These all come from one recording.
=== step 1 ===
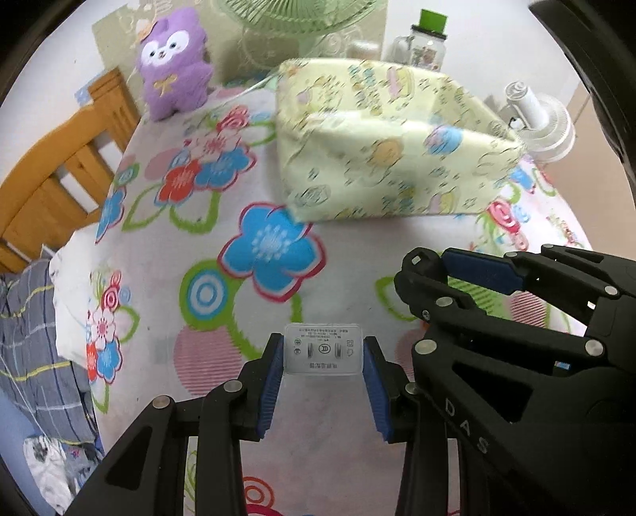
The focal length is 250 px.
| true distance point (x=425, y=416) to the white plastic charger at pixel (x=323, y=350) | 58 mm |
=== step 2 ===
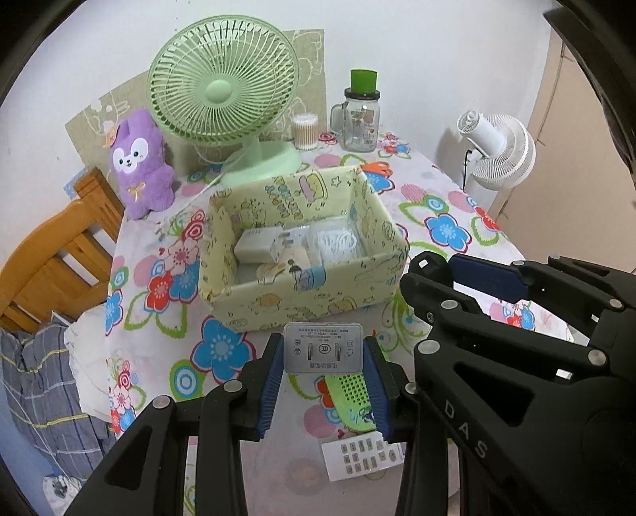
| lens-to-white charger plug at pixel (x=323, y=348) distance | 110 mm |
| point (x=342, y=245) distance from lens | 289 mm |
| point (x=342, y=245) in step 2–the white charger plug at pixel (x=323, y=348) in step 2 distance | 194 mm |
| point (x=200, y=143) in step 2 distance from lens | 305 mm |
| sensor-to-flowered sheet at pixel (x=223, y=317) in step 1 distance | 172 mm |
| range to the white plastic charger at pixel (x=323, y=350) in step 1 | 108 mm |
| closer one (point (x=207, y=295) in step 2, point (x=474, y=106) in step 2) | Point (x=207, y=295) in step 2 |
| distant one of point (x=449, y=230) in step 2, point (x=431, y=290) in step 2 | Point (x=449, y=230) in step 2 |
